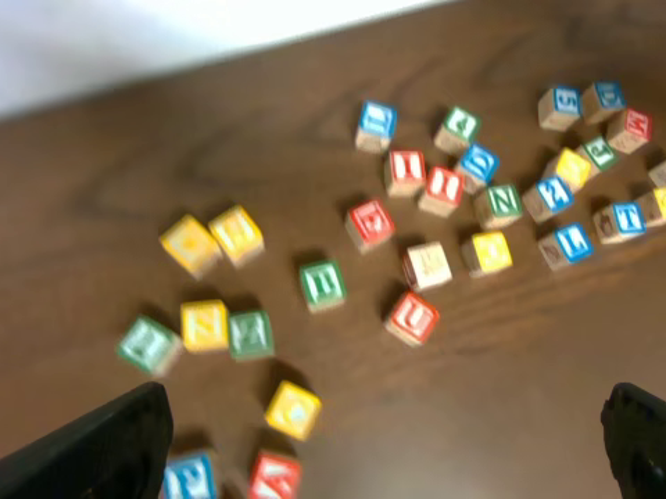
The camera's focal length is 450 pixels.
Suppose each object is pasted where the other one was. Is the blue-lettered cube seen at (x=561, y=101) now to the left or right of the yellow block seen at (x=203, y=313)? left
Zoomed in at the bottom of this image and scrolling up, which of the yellow block seen at (x=203, y=313) or the blue-lettered cube seen at (x=561, y=101) comes into view first? the yellow block
Cropping in from just one edge, from which edge, bottom or top, would the yellow block seen at (x=203, y=313) survive longer than the blue-lettered cube seen at (x=561, y=101)? top
Which way would a fan aimed from the yellow block seen at (x=203, y=313) at the blue-lettered cube seen at (x=561, y=101) push the air, right or left as seen by the camera? right
